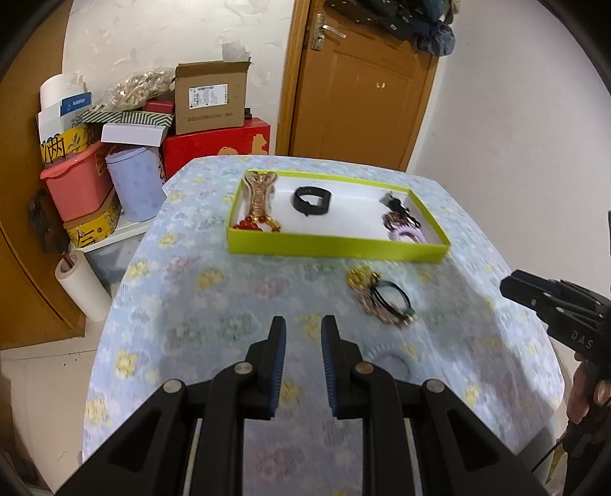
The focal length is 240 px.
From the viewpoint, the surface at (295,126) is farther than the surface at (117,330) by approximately 0.757 meters.
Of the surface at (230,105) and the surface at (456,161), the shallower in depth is the surface at (230,105).
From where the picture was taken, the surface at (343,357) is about 0.085 meters away.
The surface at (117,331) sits 0.160 meters from the camera.
